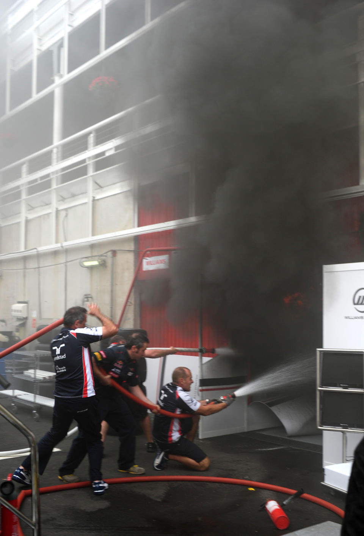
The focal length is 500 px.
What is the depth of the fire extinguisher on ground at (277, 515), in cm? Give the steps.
Endpoints: (269, 500), (286, 529)
Real size ≈ 24.9 cm
Size in pixels = sqrt((286 - 269)^2 + (529 - 500)^2) = 34 px
Depth = focal length * real size / size in pixels = 500 * 24.9 / 34 = 366.2 cm
